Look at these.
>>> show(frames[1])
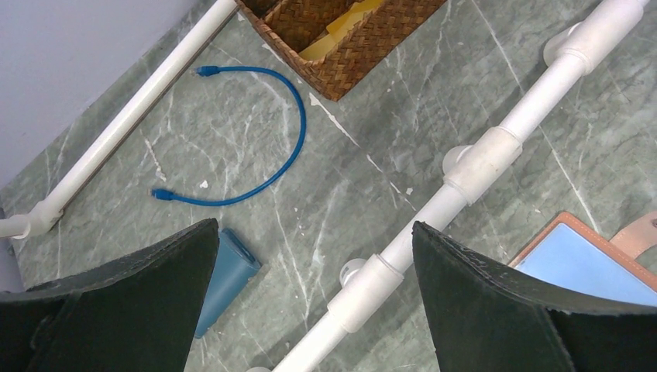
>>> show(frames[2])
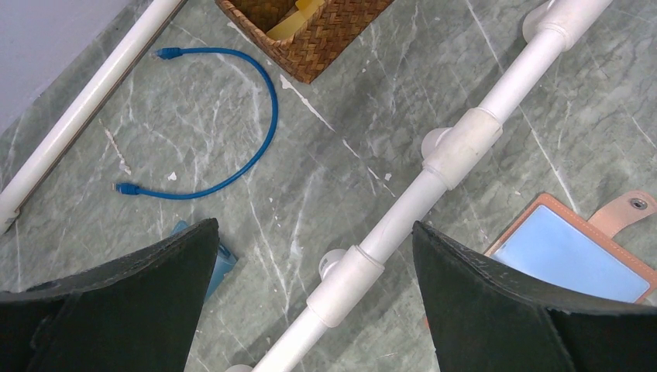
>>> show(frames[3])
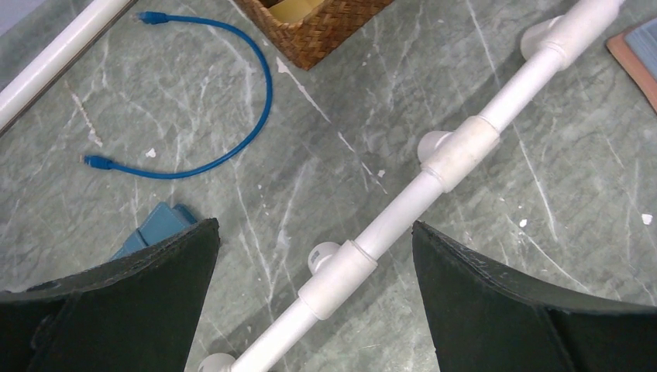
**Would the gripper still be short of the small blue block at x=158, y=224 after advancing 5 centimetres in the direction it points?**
Yep.

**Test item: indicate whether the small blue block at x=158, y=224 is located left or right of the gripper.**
Left.

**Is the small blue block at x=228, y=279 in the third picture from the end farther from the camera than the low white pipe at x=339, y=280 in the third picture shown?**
Yep.

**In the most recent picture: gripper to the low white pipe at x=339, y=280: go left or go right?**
Right.

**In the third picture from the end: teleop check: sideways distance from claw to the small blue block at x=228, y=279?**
Left by 10.1 centimetres.

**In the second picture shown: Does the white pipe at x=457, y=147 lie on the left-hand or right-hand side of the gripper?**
Right.

